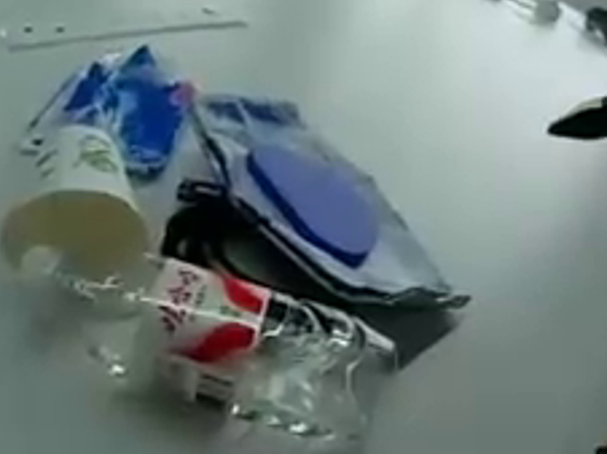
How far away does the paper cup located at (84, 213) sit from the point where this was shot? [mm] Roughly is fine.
The paper cup located at (84, 213) sits about 257 mm away.
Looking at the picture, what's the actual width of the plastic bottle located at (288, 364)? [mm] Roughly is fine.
About 55 mm across.
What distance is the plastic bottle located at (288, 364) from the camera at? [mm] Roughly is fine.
Close to 238 mm.
